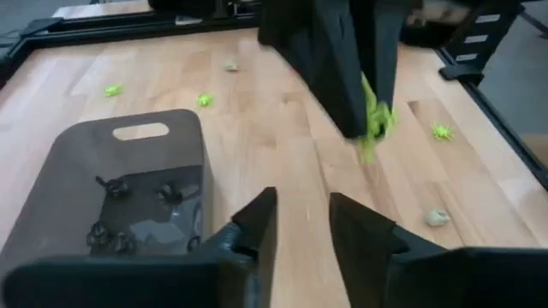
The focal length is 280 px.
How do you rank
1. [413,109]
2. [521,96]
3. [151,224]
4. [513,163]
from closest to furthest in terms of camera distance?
[151,224] < [513,163] < [413,109] < [521,96]

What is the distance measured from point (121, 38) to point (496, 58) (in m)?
2.197

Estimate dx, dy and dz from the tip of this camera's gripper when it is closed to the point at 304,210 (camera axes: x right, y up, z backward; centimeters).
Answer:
(2.0, -3.7, -18.3)

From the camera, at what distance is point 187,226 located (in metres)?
0.286

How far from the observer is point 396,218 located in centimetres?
28.1

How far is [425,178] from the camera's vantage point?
30.8 cm

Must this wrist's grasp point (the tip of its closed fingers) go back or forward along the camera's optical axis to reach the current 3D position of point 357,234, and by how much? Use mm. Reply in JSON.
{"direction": "back", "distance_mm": 33}

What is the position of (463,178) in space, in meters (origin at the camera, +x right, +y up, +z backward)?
(0.209, -0.024, -0.306)

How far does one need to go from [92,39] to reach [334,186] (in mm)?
538

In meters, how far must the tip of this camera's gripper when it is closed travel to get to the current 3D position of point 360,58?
0.068

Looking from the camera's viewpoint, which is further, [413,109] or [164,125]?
[413,109]

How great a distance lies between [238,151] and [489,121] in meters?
0.327

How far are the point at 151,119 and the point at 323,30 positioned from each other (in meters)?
0.221

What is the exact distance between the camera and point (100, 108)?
16.21 inches

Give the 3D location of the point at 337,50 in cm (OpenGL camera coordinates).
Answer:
(2.4, 4.2, -10.9)

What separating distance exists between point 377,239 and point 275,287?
20.8 centimetres

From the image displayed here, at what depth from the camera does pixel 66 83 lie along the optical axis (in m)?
0.456

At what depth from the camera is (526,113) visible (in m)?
1.476

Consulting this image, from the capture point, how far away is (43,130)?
0.389 meters

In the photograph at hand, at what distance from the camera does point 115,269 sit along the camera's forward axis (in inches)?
1.40

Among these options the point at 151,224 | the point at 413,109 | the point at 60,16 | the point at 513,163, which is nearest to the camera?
the point at 151,224

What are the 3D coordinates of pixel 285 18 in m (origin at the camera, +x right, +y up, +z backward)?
(0.004, 0.066, -0.132)

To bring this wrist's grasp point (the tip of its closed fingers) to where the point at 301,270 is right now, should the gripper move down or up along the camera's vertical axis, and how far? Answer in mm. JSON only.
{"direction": "down", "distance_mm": 86}

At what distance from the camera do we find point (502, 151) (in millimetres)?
326

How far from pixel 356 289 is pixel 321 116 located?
314 mm

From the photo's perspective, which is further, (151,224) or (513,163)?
(513,163)

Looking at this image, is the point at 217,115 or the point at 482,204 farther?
the point at 217,115
